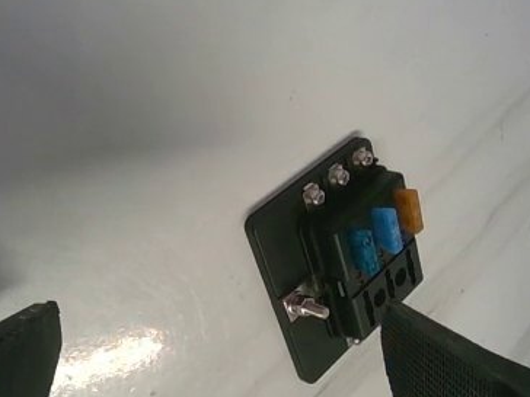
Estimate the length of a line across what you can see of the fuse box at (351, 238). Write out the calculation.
Physical size ≈ 7.1 cm
Opposite edges: (272, 306), (409, 189)
Size in pixels = sqrt((409 - 272)^2 + (306 - 189)^2) = 180 px
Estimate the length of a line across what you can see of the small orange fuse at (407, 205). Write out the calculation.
Physical size ≈ 1.9 cm
Opposite edges: (404, 189), (413, 233)
Size in pixels = sqrt((413 - 404)^2 + (233 - 189)^2) = 45 px
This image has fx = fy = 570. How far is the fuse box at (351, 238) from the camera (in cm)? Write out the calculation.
Depth = focal length * physical size / size in pixels = 570 * 7.1 / 180 = 22.5 cm
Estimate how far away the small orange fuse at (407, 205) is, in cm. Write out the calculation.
Depth = focal length * physical size / size in pixels = 570 * 1.9 / 45 = 24.1 cm
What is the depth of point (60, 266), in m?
0.169
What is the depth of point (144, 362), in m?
0.195
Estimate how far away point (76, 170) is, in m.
0.165
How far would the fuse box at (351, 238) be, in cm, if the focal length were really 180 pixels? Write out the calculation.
Depth = focal length * physical size / size in pixels = 180 * 7.1 / 180 = 7.1 cm
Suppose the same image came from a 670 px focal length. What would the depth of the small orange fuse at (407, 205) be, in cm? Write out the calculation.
Depth = focal length * physical size / size in pixels = 670 * 1.9 / 45 = 28.3 cm
